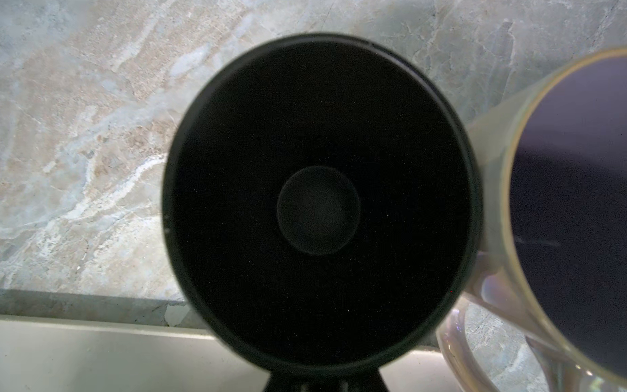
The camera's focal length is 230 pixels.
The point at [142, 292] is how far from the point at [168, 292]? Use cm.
1.9 cm
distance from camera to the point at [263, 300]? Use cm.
9.1 cm
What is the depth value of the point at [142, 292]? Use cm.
17.4 cm
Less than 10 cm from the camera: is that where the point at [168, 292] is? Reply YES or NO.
NO
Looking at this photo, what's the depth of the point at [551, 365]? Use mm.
74 mm
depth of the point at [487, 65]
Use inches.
7.0 in
